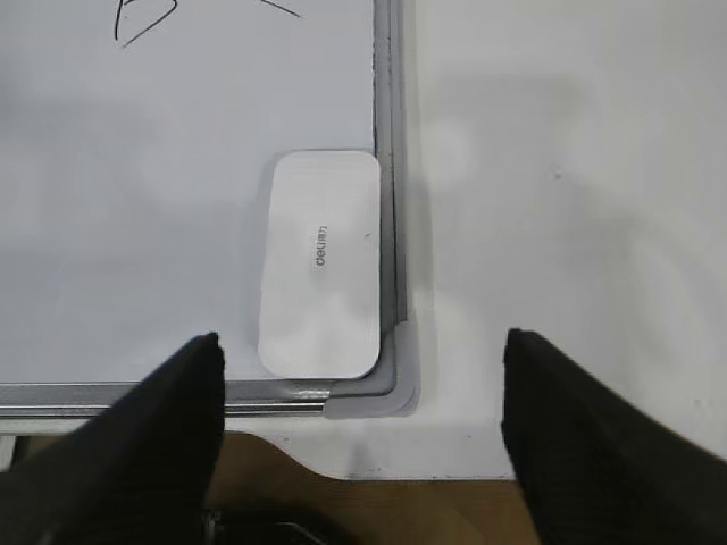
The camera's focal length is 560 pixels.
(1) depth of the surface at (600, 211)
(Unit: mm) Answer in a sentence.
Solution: From the look of it, the surface at (600, 211) is 338mm from the camera.
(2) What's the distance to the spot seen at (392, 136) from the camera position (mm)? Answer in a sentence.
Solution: Measured from the camera, the spot seen at (392, 136) is 356mm away.
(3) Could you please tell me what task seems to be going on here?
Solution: The gripper seems to be getting ready to pick up the white eraser, perhaps to wipe the marks off the whiteboard.
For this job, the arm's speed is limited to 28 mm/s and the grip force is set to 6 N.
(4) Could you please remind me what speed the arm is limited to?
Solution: 28 mm/s
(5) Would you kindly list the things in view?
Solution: There is a white rounded block marked deli, a framed board with black marks, a white tabletop, and two dark gripper fingers.
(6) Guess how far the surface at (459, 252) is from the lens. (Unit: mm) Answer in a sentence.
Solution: The camera's distance to the surface at (459, 252) comes out to 334mm.
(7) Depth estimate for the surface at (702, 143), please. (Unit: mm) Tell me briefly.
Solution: The depth of the surface at (702, 143) is 352mm.
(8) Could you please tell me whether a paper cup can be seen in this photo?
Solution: No, there isn't one.
